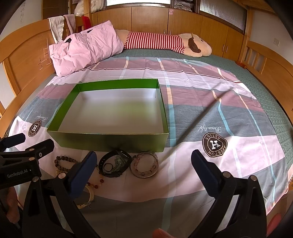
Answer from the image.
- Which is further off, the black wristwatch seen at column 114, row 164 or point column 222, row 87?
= point column 222, row 87
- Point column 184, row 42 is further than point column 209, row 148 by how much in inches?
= 21.1
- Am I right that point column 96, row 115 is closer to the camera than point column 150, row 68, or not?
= Yes.
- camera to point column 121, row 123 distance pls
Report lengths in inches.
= 12.0
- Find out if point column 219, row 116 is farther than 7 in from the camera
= Yes.
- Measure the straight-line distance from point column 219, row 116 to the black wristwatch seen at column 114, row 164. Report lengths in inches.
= 14.0
